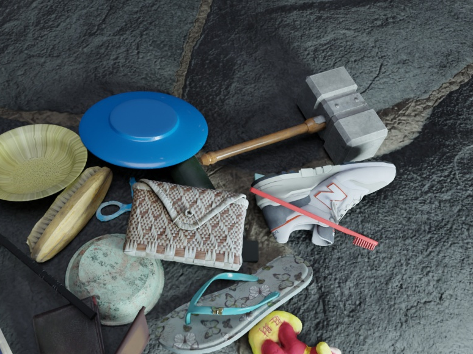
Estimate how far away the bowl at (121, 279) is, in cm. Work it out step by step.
Edge pixels: (83, 244), (149, 312)
Real span across the line of sight ≈ 14.6 cm
Span in pixels = √((149 - 83)² + (312 - 244)²) = 95 px
Focal length ≈ 560 px
Depth = focal length · real span / span in pixels = 560 · 14.6 / 95 = 86.1 cm
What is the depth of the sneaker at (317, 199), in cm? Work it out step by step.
Edge pixels: (251, 191), (396, 173)
Real span across the line of sight ≈ 24.2 cm
Span in pixels = √((396 - 251)² + (191 - 173)²) = 146 px
Depth = focal length · real span / span in pixels = 560 · 24.2 / 146 = 92.8 cm
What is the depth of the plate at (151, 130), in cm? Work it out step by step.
Edge pixels: (78, 130), (208, 130)
Real span across the line of sight ≈ 22.5 cm
Span in pixels = 208 - 78 = 130 px
Depth = focal length · real span / span in pixels = 560 · 22.5 / 130 = 96.9 cm
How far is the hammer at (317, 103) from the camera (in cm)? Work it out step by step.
Edge pixels: (210, 164), (342, 67)
Real span across the line of sight ≈ 28.9 cm
Span in pixels = √((342 - 210)² + (164 - 67)²) = 164 px
Depth = focal length · real span / span in pixels = 560 · 28.9 / 164 = 98.7 cm
